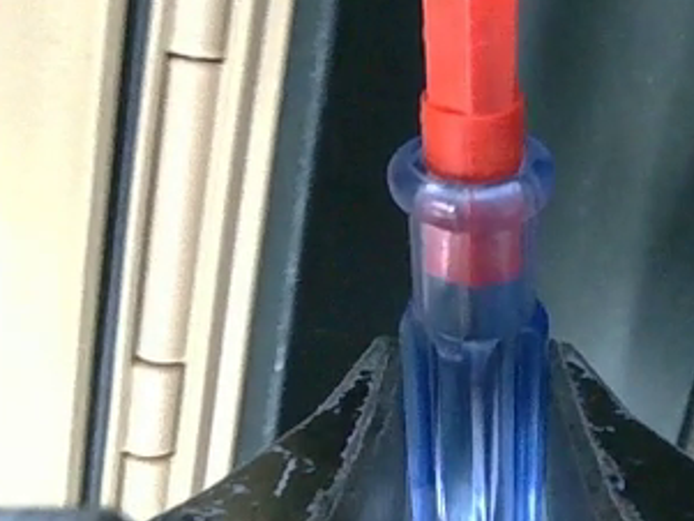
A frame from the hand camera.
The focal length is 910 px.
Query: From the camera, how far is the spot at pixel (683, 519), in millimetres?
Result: 74 mm
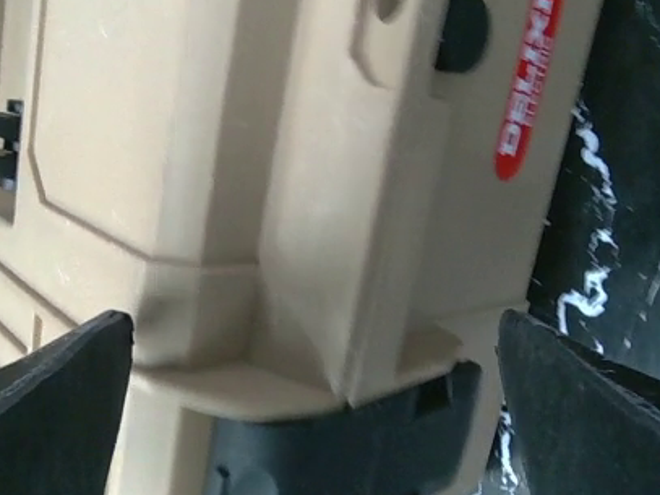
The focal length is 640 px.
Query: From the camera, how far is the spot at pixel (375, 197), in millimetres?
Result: 144 mm
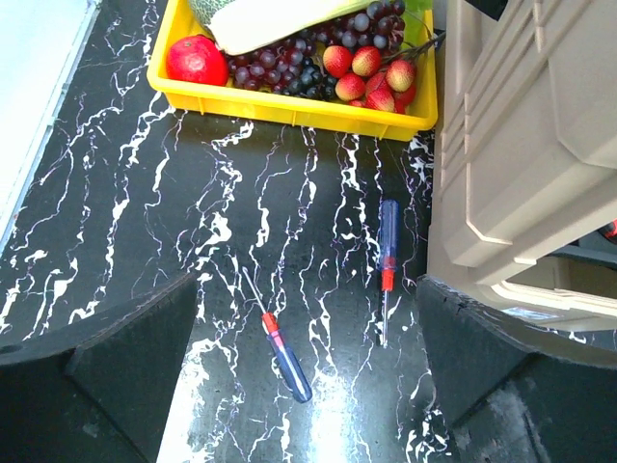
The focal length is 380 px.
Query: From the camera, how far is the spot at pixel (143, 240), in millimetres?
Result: 450 mm
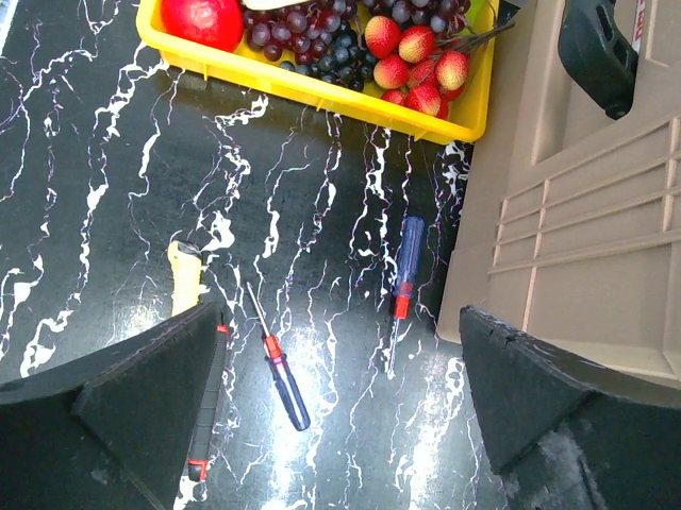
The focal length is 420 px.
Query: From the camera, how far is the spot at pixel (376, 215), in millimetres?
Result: 491 mm
